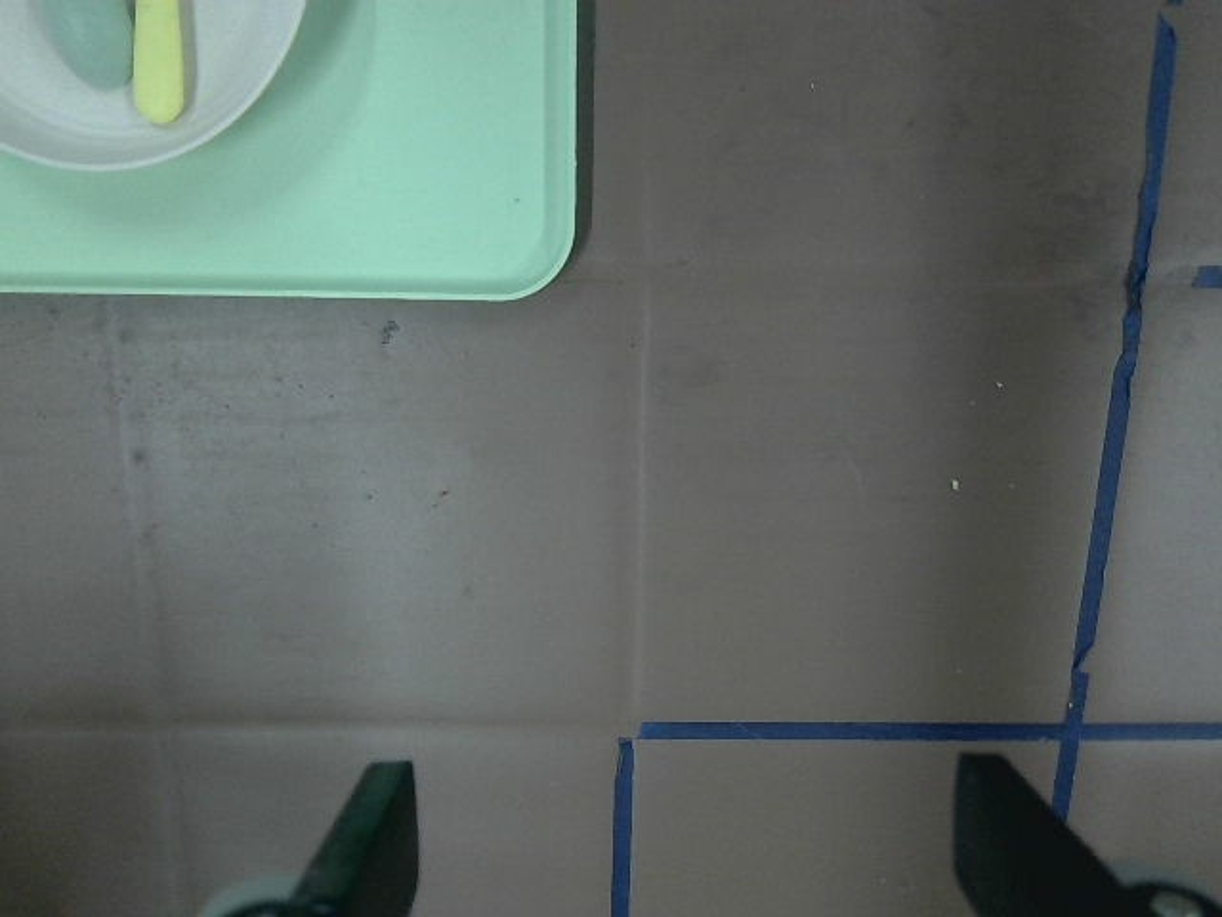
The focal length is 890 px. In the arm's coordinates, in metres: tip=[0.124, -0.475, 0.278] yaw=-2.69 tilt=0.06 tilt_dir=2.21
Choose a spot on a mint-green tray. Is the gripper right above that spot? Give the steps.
Mint-green tray: pixel (401, 163)
Going straight down, the gripper lands at: (637, 487)
Offset right in the picture ≈ -0.103 m
Offset up in the picture ≈ 0.154 m
Picture right, in the arm's axes = (cos(yaw), sin(yaw)) = (cos(-2.69), sin(-2.69)) = (-0.900, -0.436)
Picture up, in the arm's axes = (-sin(yaw), cos(yaw)) = (0.436, -0.900)
Move = offset right · picture right + offset up · picture up = -0.103 · (-0.900, -0.436) + 0.154 · (0.436, -0.900) = (0.160, -0.094) m
Target = tip + move = (0.124, -0.475) + (0.160, -0.094) = (0.284, -0.569) m
Length of the move = √(0.160² + (-0.094)²) = 0.186 m
Lined up (within 0.02 m)? 0.186 ≥ 0.02, so no
